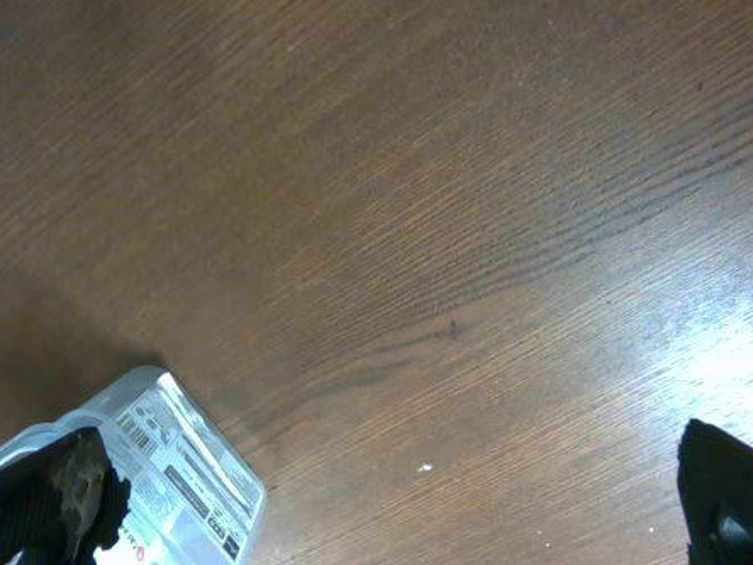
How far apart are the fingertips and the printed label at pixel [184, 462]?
21.1 cm
